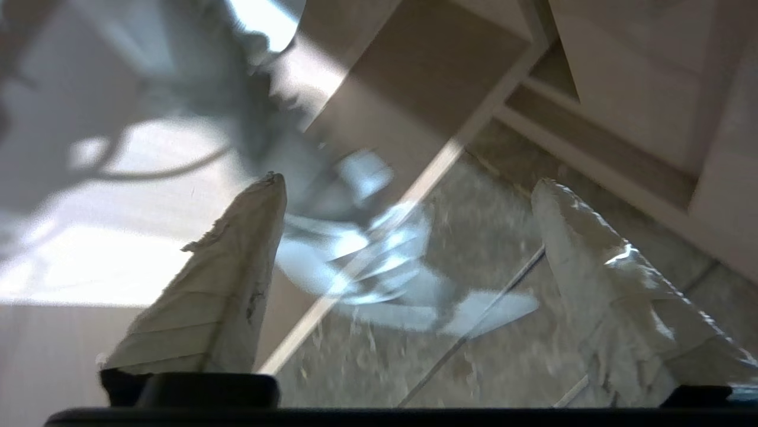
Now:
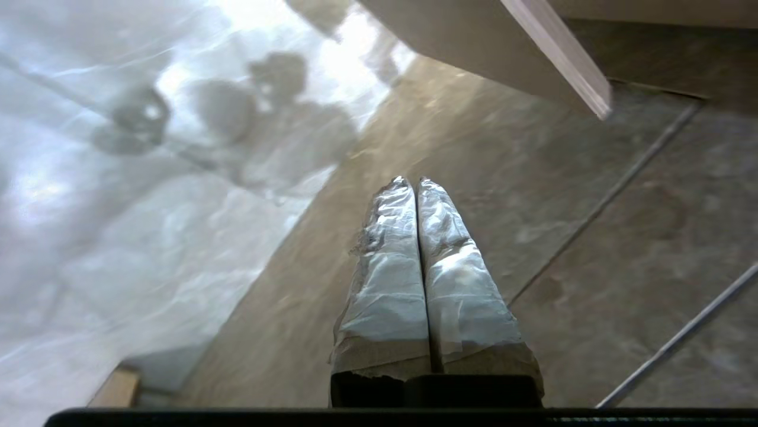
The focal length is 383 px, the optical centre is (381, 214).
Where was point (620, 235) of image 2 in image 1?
[512, 330]
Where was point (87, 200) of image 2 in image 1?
out of view
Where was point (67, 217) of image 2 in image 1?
out of view
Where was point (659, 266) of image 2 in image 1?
[539, 362]
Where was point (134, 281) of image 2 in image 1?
out of view
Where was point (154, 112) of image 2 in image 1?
out of view
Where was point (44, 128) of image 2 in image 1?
out of view
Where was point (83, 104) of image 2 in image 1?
out of view
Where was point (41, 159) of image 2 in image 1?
out of view
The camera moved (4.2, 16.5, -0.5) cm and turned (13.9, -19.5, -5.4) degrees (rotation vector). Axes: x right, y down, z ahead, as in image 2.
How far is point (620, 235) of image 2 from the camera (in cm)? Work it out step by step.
Match in image 1: (512, 330)
Lens distortion: small
Corrected for the turn = (512, 330) rotated by (-13.9, 19.5, 5.4) degrees = (695, 508)
Disparity in y = 508 − 235 = 273 px
Pixels from centre = 508 − 214 = 294 px
Depth = (focal length × move down − pixels from centre × move ahead) ÷ disparity = (383 × 16.5 − 294 × (-0.5)) ÷ 273 = (6319.5 − (-147)) ÷ 273 = 6466.5 ÷ 273 = 23.7 cm
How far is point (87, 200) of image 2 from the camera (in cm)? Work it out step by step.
Match in image 1: out of view, so can't triangulate
Depth ≈ 58.4 cm
